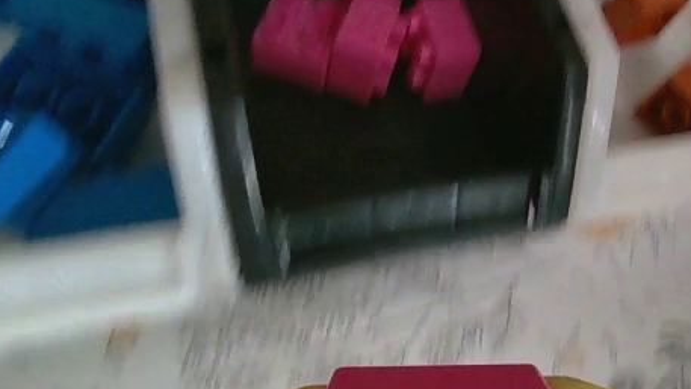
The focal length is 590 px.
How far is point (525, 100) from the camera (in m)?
0.220
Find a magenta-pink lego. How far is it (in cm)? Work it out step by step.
Location: (371, 32)
Edges: (335, 37), (398, 55)
Apparent span = √((398 − 335)² + (55 − 37)²) = 66 px
Real span ≈ 2.6 cm
Distance from the camera = focal length × real span / apparent span = 590 × 2.6 / 66 = 23.2 cm
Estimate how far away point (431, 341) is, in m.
0.226
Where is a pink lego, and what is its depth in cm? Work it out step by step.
Location: (442, 44)
Edges: (406, 51), (479, 38)
Apparent span = √((479 − 406)² + (51 − 38)²) = 74 px
Real span ≈ 3.2 cm
Distance from the camera = focal length × real span / apparent span = 590 × 3.2 / 74 = 25.5 cm
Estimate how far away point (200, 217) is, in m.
0.173
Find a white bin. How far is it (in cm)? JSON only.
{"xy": [5, 289], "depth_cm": 16.6}
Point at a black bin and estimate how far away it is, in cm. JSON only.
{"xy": [464, 158], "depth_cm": 25.6}
